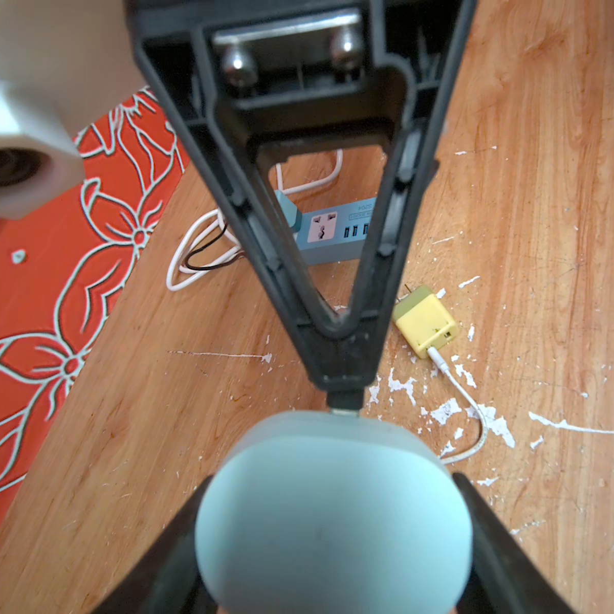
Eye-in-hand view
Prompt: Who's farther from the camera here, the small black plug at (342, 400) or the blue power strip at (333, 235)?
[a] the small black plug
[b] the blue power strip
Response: [b]

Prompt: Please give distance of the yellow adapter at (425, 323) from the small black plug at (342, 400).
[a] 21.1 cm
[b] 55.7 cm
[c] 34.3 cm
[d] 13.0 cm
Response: [a]

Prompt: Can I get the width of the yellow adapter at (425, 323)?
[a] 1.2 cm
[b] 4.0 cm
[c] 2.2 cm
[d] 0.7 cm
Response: [b]

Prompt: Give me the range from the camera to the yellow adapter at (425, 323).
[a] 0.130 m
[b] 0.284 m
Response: [b]

